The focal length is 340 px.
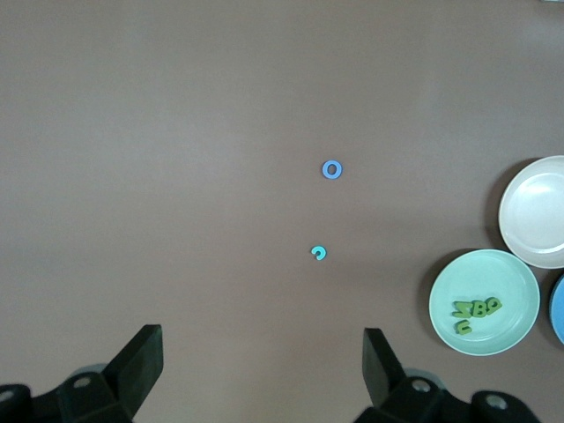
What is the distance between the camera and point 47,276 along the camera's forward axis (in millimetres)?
632

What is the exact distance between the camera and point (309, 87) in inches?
23.36

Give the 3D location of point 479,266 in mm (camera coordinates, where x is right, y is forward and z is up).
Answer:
(358, 623, -94)

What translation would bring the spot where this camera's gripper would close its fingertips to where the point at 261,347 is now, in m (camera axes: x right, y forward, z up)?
(-0.034, 0.482, -0.189)

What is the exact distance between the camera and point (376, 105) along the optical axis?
596 millimetres

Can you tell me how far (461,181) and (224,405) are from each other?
61.6cm

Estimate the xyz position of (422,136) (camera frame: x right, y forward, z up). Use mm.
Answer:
(244, 602, 140)

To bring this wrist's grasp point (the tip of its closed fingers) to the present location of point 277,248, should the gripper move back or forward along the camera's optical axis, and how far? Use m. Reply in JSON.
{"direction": "forward", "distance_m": 0.461}

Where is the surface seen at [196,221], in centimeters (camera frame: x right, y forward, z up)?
(-16.1, 62.0, -1.2)

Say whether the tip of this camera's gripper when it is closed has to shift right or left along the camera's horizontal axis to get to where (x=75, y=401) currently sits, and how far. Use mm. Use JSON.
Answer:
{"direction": "left", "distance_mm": 48}

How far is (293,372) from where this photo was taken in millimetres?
652

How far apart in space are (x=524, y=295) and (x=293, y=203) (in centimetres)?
45.5

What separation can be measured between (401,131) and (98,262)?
0.600 m

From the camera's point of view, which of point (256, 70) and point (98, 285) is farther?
point (98, 285)

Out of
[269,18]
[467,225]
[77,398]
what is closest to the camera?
[77,398]

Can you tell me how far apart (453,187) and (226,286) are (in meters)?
0.452

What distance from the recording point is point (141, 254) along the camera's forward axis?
627 mm

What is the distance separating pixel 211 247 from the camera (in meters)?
0.625

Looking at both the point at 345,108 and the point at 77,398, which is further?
the point at 345,108

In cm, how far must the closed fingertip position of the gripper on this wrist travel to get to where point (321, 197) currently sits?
46.6

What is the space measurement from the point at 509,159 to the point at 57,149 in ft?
2.656

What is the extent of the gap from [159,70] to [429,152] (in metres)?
0.495

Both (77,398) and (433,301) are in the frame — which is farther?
(433,301)

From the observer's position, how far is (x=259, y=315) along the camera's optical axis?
63.9 cm

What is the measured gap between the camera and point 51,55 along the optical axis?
0.588 metres

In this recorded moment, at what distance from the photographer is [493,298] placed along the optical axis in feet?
2.061

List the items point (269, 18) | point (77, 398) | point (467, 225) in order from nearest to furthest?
point (77, 398) → point (269, 18) → point (467, 225)
